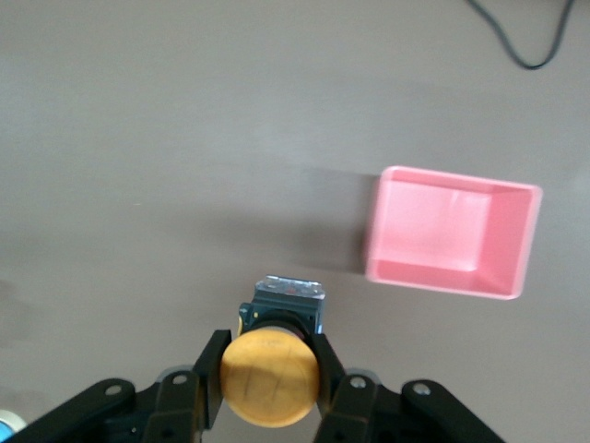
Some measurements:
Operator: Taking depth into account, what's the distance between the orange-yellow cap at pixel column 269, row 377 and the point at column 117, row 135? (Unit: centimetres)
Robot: Roughly 35.0cm in a straight line.
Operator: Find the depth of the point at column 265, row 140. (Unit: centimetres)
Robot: Approximately 38.8cm.
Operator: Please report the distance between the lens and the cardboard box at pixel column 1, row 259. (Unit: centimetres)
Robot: The camera can't see the cardboard box from here.
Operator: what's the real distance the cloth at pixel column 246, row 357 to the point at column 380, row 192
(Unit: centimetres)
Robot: I'd need a view that shows the cloth, and this one doesn't.
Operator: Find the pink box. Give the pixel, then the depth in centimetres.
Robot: column 452, row 231, 40.0cm
